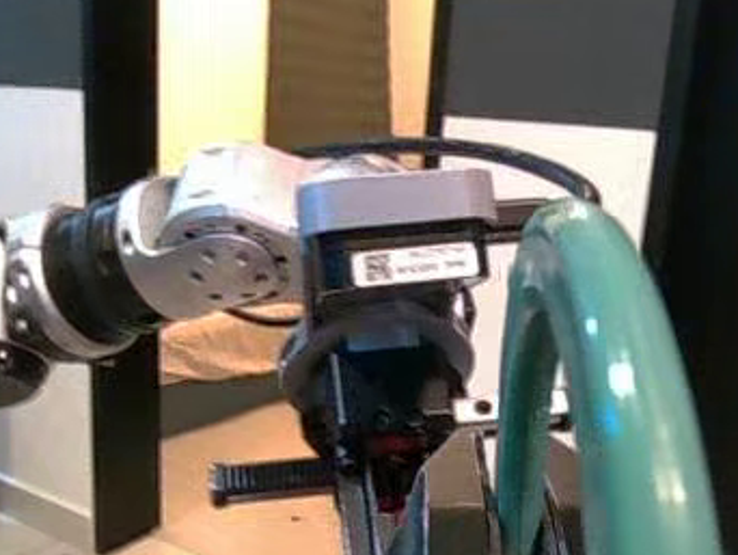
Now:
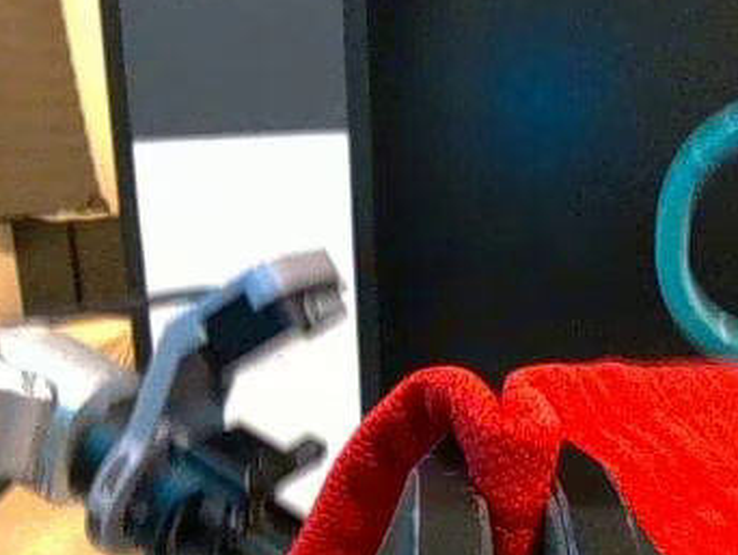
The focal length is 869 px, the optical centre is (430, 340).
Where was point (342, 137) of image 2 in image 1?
[649, 140]
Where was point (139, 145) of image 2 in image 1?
[453, 117]
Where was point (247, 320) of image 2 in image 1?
moved
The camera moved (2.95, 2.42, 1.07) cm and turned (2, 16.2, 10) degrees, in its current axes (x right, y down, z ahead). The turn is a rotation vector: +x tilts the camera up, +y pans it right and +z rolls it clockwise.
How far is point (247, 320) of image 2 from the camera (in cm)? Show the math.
Match in image 1: it moved, so can't triangulate
Depth ~ 27.7 cm
